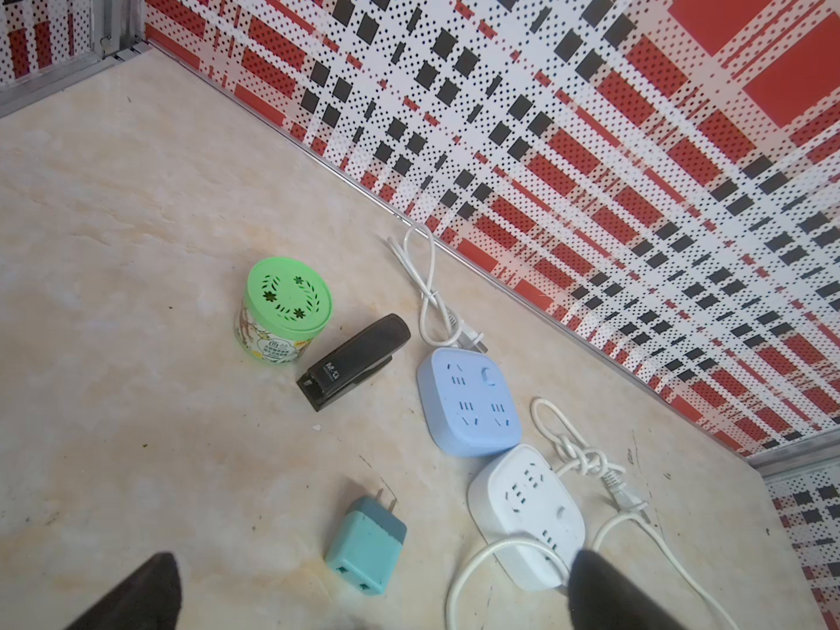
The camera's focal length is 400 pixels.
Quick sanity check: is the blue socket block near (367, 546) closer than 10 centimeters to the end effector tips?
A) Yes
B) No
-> B)
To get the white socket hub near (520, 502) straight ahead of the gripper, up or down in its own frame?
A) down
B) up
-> A)
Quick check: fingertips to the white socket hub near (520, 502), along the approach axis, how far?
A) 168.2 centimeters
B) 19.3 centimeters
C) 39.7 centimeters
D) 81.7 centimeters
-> B)
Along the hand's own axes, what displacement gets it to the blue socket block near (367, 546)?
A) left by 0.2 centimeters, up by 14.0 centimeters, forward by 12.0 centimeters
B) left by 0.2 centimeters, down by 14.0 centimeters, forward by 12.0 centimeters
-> B)
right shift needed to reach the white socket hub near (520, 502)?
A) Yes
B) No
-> A)
